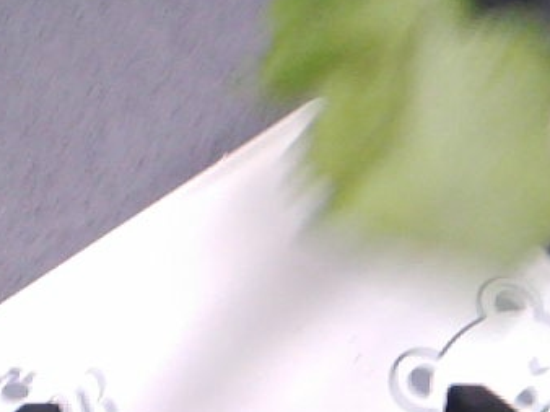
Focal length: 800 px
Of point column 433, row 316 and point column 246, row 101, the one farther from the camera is point column 246, row 101.
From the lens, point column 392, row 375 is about 426 millimetres away.
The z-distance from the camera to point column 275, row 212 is 475 millimetres.
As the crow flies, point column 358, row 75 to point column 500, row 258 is 60 millimetres.
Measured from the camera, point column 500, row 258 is 211 millimetres away.
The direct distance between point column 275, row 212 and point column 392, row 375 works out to 117 millimetres.
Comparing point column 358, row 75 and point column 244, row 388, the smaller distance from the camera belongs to point column 358, row 75.
